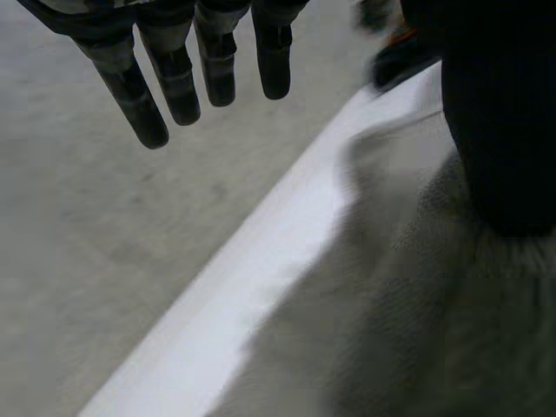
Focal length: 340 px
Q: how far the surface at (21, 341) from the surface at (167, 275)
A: Close to 196 millimeters.
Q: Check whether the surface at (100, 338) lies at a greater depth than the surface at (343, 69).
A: no
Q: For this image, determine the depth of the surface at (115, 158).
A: Its depth is about 530 millimeters.
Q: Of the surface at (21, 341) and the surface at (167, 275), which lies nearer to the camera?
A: The surface at (21, 341) is in front.
